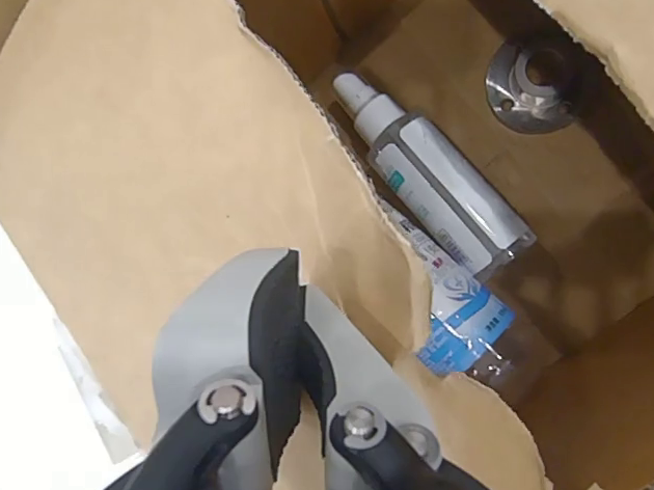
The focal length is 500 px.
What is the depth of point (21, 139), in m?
0.18
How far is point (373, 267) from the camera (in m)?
0.14
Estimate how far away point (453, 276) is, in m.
0.24
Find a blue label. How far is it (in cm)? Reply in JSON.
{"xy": [467, 331], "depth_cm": 22.6}
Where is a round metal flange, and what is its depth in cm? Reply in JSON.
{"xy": [528, 88], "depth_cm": 26.7}
